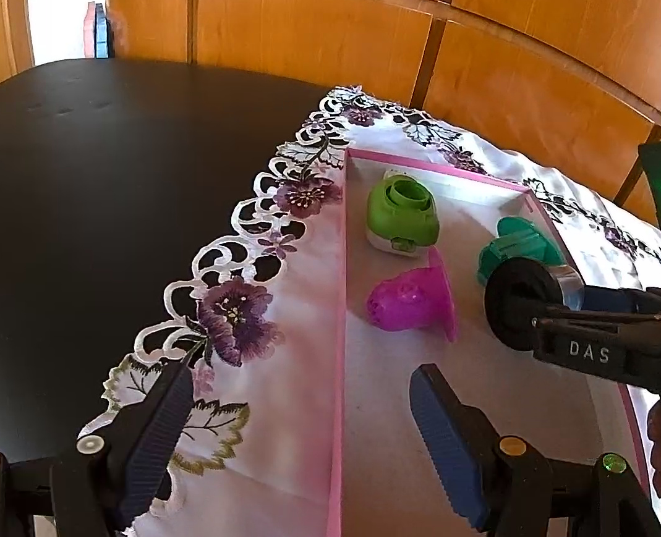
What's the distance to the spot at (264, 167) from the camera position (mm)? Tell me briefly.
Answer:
329 mm from the camera.
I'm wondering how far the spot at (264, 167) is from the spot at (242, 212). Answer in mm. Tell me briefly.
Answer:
Looks like 68 mm.
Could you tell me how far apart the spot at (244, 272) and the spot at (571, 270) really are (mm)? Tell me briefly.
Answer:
approx 221 mm
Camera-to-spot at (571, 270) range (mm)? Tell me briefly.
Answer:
Depth: 222 mm.
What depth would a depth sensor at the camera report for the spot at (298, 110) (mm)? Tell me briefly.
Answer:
It's roughly 425 mm from the lens.
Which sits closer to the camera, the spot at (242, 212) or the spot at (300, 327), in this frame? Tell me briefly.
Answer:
I'd say the spot at (300, 327).
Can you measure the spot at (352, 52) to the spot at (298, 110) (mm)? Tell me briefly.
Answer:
They're about 159 mm apart.
